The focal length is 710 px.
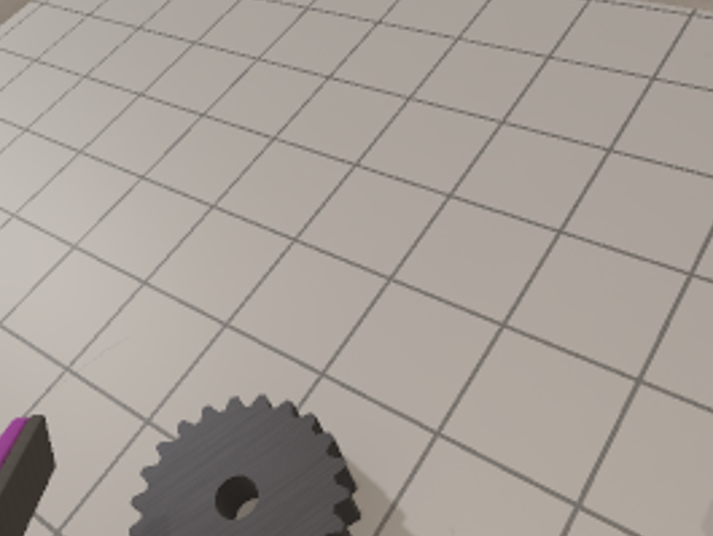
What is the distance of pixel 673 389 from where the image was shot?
0.460ft

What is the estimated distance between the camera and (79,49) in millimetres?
258

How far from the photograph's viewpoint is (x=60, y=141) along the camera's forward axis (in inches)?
8.91

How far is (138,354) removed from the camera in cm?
16.8

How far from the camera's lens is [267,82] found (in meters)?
0.225

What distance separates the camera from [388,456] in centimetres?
14.2

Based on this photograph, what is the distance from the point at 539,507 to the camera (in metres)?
0.131

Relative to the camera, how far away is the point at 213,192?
198mm

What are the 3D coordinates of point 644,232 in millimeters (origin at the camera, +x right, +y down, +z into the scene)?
(64, -8, 164)

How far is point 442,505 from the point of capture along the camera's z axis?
0.439 ft
